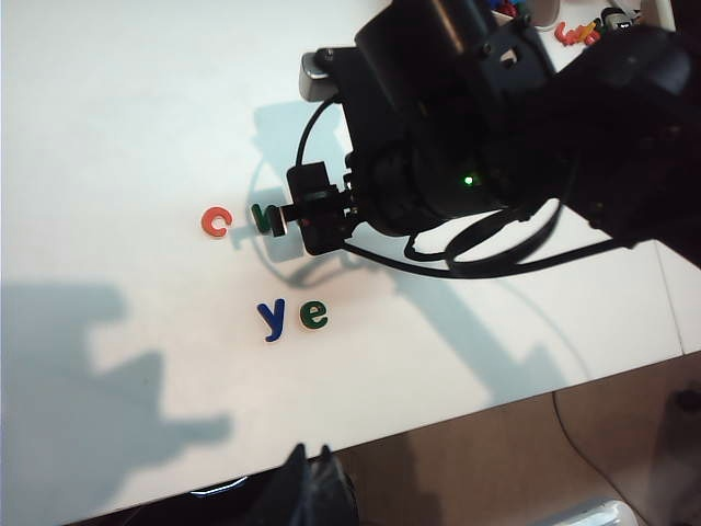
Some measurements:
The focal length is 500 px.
measured depth of the point at x=491, y=116: 212 millimetres
the point at x=26, y=214 / the point at x=391, y=151 distance: 268 millimetres
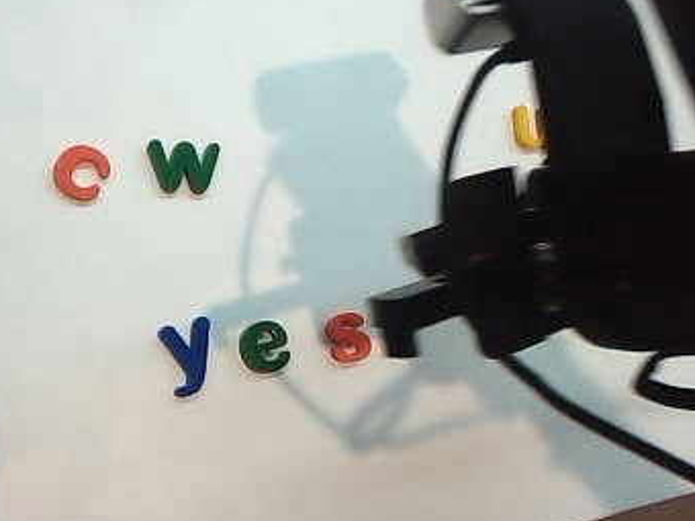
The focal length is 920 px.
measured depth of the point at x=60, y=354: 390 millimetres
the point at x=205, y=233 / the point at x=248, y=452 distance: 100 millimetres
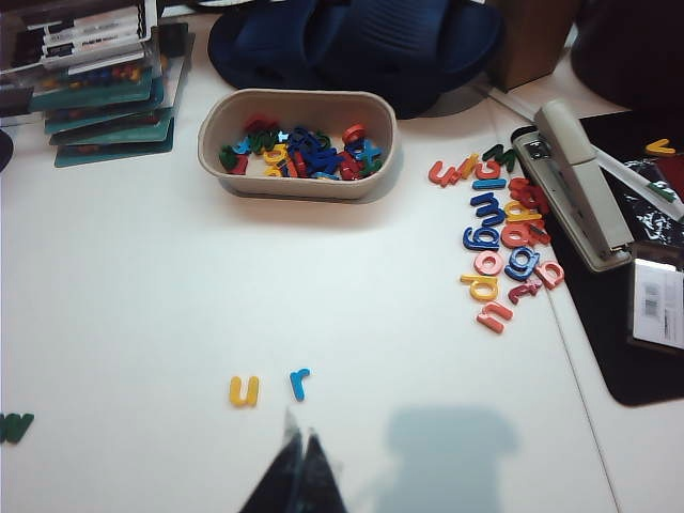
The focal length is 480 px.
measured depth of the point at x=20, y=469: 382 millimetres
the point at x=267, y=171 / the point at x=637, y=124 distance: 382 millimetres
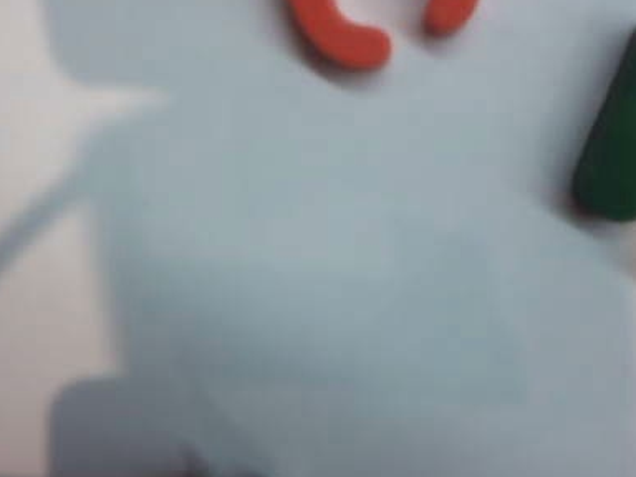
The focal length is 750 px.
measured depth of the point at x=73, y=330: 101 millimetres
the point at x=452, y=413 / the point at x=466, y=219 distance: 25 millimetres
